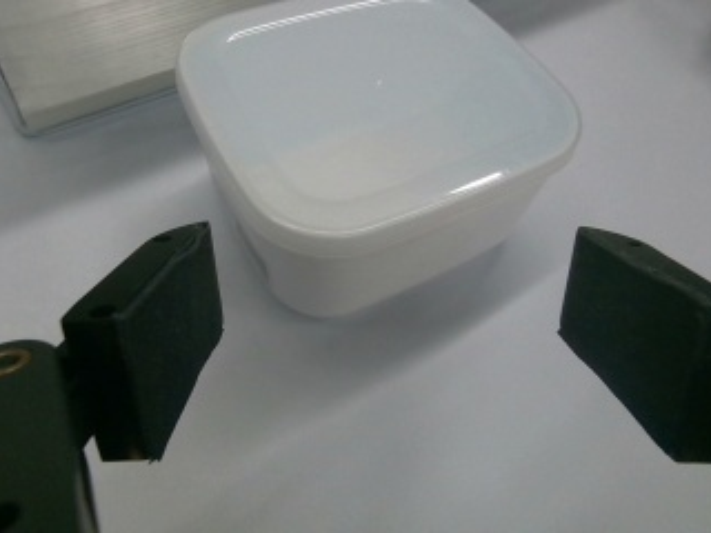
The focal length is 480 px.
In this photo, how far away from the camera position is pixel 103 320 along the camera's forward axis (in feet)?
0.230

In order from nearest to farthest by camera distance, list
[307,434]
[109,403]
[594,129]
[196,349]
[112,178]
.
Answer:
[109,403] < [196,349] < [307,434] < [112,178] < [594,129]

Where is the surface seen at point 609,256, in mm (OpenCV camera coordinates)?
(48, -2, 91)

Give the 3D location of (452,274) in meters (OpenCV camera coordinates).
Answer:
(0.041, 0.003, 0.202)

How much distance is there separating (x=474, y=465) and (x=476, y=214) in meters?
0.085

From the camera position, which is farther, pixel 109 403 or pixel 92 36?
pixel 92 36

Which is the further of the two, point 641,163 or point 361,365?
point 641,163

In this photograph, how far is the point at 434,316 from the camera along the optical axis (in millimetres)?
191

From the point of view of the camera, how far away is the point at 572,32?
30.7cm

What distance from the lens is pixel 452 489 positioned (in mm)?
157

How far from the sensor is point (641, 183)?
240 millimetres

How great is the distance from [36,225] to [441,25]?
182 mm

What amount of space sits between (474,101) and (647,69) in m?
0.200

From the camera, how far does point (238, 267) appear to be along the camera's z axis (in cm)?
19.6

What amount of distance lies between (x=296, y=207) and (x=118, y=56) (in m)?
0.166

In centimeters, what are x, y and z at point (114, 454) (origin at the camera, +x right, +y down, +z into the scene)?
(-4.0, 3.1, 7.9)

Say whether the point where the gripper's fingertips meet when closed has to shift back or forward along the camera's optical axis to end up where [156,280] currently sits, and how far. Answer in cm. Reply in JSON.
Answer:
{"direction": "back", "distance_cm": 3.2}

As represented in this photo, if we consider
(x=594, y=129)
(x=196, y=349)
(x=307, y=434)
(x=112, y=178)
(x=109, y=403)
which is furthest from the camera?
(x=594, y=129)

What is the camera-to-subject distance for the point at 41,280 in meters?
0.185

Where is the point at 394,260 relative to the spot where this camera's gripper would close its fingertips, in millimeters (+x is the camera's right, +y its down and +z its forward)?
(2, -8, 50)

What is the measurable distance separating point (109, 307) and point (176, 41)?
0.716ft

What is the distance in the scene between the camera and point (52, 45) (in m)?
0.235

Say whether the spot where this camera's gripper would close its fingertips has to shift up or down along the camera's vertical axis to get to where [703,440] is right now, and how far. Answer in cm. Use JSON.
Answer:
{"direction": "down", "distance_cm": 2.2}

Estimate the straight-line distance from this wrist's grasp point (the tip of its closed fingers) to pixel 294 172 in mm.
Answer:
54

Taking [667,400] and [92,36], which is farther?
[92,36]

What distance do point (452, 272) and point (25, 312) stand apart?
166 mm

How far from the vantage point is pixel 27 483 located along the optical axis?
0.051 m
